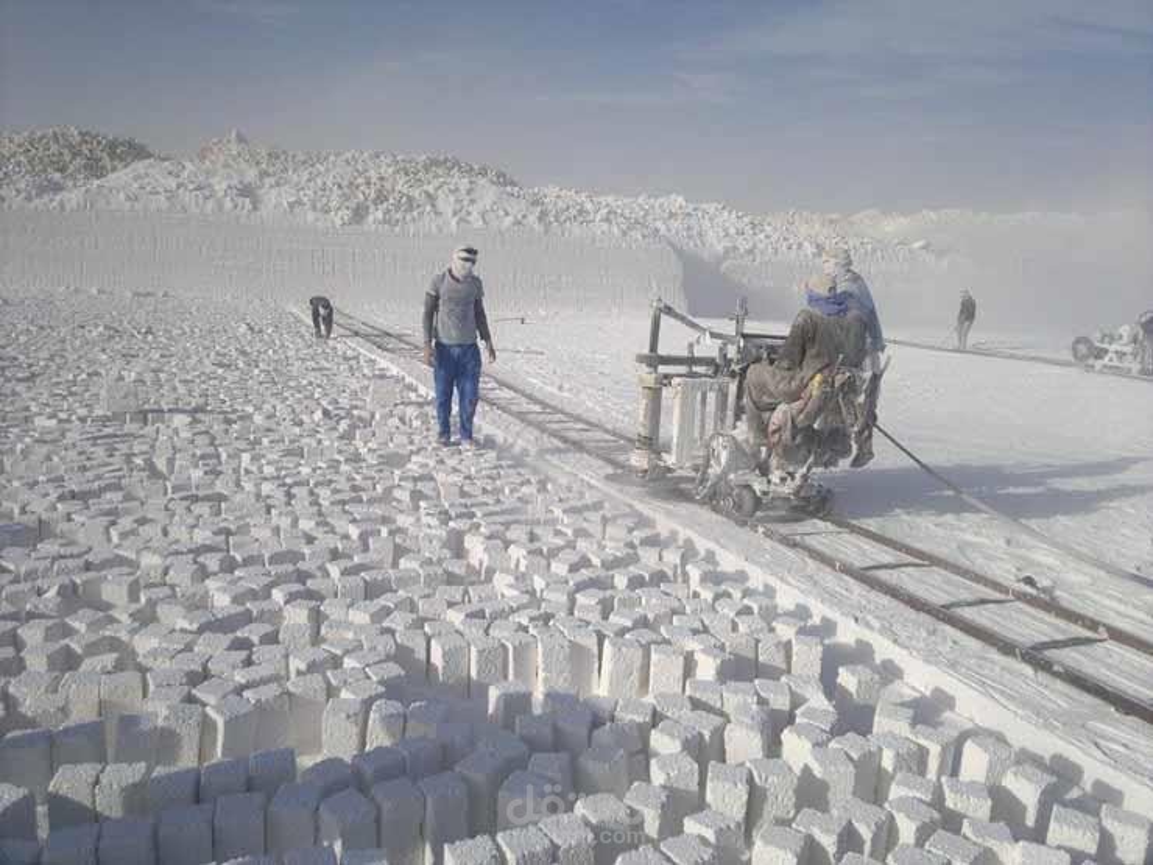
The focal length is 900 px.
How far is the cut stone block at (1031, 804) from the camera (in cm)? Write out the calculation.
Edge pixels: (1028, 763), (1028, 836)
Actual size: about 22.5 cm
Apparent size = 836 - 763 = 73 px
Depth = focal length * actual size / apparent size = 900 * 22.5 / 73 = 277.4 cm
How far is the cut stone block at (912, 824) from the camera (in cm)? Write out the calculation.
Edge pixels: (891, 817), (940, 817)
Actual size: about 14.2 cm
Apparent size = 940 - 891 = 49 px
Depth = focal length * actual size / apparent size = 900 * 14.2 / 49 = 260.8 cm
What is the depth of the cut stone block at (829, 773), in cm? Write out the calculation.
Edge pixels: (826, 745), (826, 809)
Actual size: about 19.9 cm
Apparent size = 809 - 745 = 64 px
Depth = focal length * actual size / apparent size = 900 * 19.9 / 64 = 279.8 cm
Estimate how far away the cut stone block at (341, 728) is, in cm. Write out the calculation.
Edge pixels: (343, 697), (343, 758)
Actual size: about 20.0 cm
Apparent size = 758 - 697 = 61 px
Depth = focal length * actual size / apparent size = 900 * 20.0 / 61 = 295.1 cm
